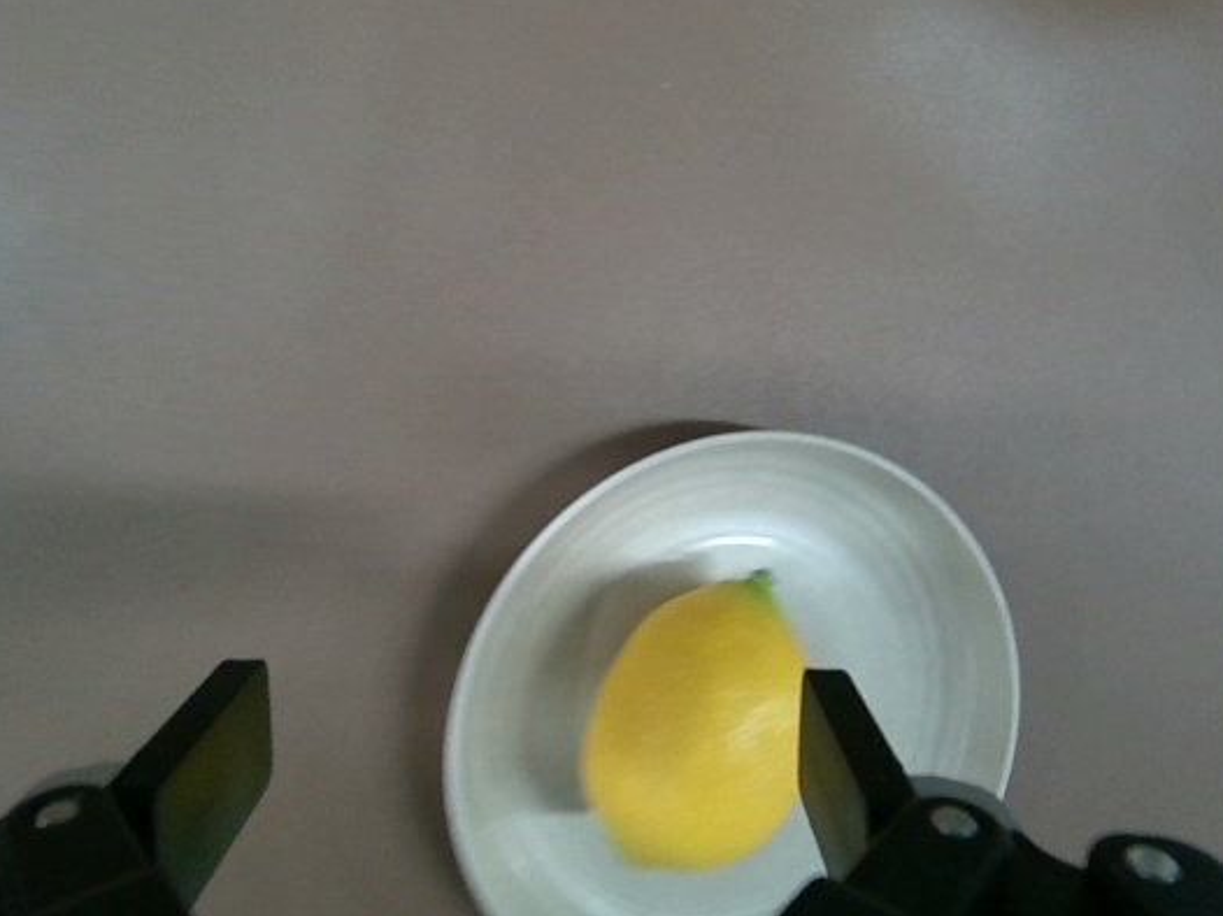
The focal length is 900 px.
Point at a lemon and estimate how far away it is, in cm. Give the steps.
Location: (691, 733)
Endpoints: (684, 869), (699, 588)
Size in the image = √((699 - 684)² + (869 - 588)²) = 281 px
Actual size ≈ 7.7 cm
Depth = focal length × actual size / size in the image = 900 × 7.7 / 281 = 24.7 cm
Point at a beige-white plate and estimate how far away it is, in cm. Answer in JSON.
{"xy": [889, 591], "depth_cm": 31.0}
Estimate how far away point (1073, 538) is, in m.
0.34
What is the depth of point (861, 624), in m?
0.31
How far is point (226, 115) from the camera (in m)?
0.27
